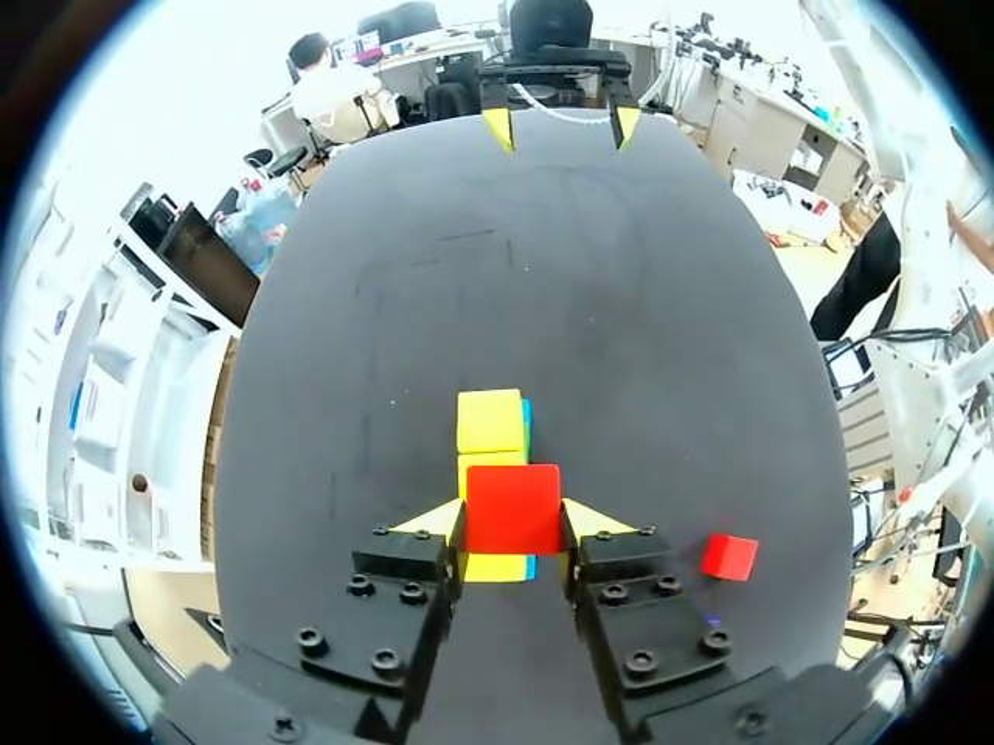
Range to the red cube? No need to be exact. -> 10 centimeters
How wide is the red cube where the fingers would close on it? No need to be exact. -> 3 centimeters
